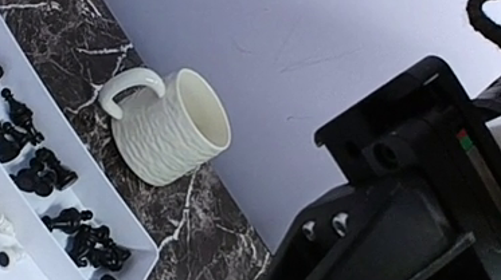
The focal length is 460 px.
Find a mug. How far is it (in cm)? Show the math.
Pixel: (172, 126)
Edge pixels: (140, 68), (191, 170)
Span in pixels = sqrt((191 - 140)^2 + (170 - 68)^2) = 114 px
Actual span ≈ 11.3 cm
Distance from the camera = focal length * actual span / span in pixels = 460 * 11.3 / 114 = 45.6 cm
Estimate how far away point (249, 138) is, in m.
0.669
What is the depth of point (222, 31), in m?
0.612
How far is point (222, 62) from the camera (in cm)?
63.0
